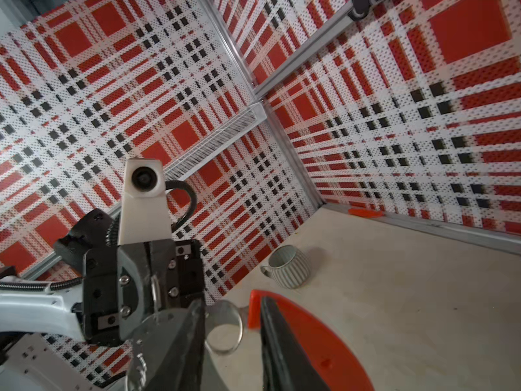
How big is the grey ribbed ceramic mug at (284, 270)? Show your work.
Physical size ≈ 9.7 cm
Edge pixels: (275, 281), (301, 252)
Size in the image = √((301 - 275)² + (281 - 252)²) = 39 px
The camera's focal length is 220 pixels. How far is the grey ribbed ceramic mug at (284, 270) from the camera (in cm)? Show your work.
Depth = focal length × physical size / size in the image = 220 × 9.7 / 39 = 54.7 cm
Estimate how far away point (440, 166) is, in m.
0.44
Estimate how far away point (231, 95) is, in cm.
76.3
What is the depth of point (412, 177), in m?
0.51
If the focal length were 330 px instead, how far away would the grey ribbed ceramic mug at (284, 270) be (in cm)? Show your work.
Depth = focal length × physical size / size in the image = 330 × 9.7 / 39 = 82.1 cm
